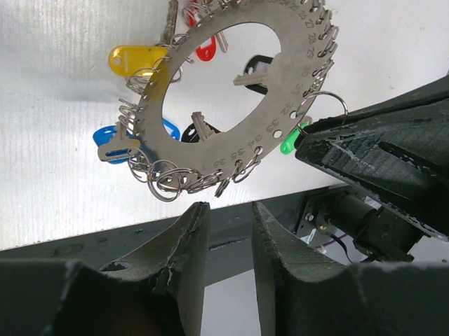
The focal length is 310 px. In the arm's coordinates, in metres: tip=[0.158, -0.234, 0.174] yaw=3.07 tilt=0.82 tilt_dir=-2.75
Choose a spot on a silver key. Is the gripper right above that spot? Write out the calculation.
Silver key: pixel (205, 131)
Spot straight below the gripper: (192, 182)
Gap right in the picture ≈ 0.022 m
Gap up in the picture ≈ 0.021 m
Picture right, in the arm's axes = (cos(yaw), sin(yaw)) = (cos(3.07), sin(3.07)) = (-0.997, 0.072)
Picture up, in the arm's axes = (-sin(yaw), cos(yaw)) = (-0.072, -0.997)
Move = gap right · picture right + gap up · picture up = 0.022 · (-0.997, 0.072) + 0.021 · (-0.072, -0.997) = (-0.023, -0.019) m
Goal = tip + move = (0.158, -0.234) + (-0.023, -0.019) = (0.135, -0.253) m
Length of the move = √((-0.023)² + (-0.019)²) = 0.030 m
Lined up (within 0.02 m)? 0.030 ≥ 0.02, so no
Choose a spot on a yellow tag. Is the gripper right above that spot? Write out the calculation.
Yellow tag: pixel (130, 57)
Spot straight below the gripper: (192, 182)
Gap right in the picture ≈ 0.029 m (as if seen from straight overhead; perspective puts the point's pixel left of the landing spot)
Gap up in the picture ≈ 0.048 m
Picture right, in the arm's axes = (cos(yaw), sin(yaw)) = (cos(3.07), sin(3.07)) = (-0.997, 0.072)
Picture up, in the arm's axes = (-sin(yaw), cos(yaw)) = (-0.072, -0.997)
Move = gap right · picture right + gap up · picture up = 0.029 · (-0.997, 0.072) + 0.048 · (-0.072, -0.997) = (-0.032, -0.046) m
Goal = tip + move = (0.158, -0.234) + (-0.032, -0.046) = (0.126, -0.280) m
Length of the move = √((-0.032)² + (-0.046)²) = 0.056 m
Lined up (within 0.02 m)? 0.056 ≥ 0.02, so no
